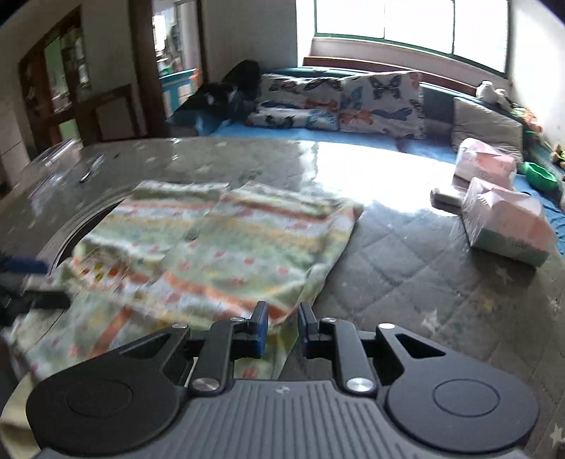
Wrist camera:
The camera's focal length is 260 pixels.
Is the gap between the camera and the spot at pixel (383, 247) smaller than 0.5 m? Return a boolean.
true
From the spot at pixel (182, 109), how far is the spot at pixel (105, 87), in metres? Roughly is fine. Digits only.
1.86
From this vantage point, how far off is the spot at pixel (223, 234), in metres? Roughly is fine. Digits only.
0.27
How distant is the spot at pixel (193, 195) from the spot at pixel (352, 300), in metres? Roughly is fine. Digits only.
0.25
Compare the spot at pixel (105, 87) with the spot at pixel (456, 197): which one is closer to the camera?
spot at pixel (456, 197)
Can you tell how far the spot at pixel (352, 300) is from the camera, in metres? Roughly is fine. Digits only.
0.21
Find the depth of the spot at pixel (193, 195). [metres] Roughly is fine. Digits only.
0.34
